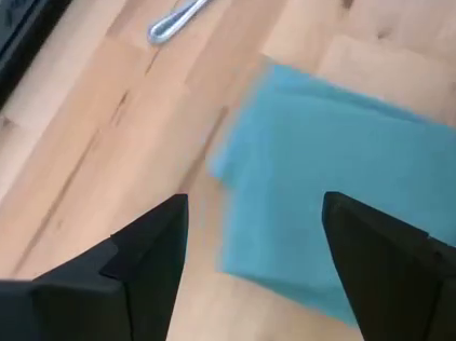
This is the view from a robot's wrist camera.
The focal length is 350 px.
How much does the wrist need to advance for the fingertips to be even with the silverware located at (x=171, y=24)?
20.7 centimetres

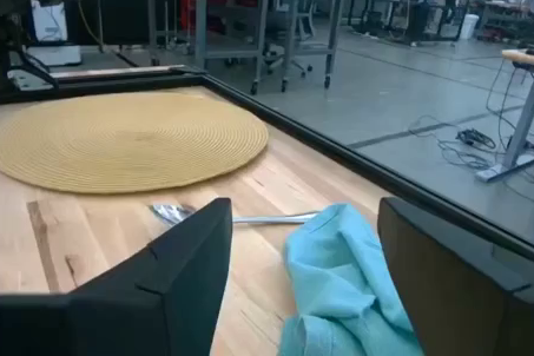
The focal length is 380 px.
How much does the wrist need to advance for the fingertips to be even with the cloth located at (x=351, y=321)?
6.9 centimetres

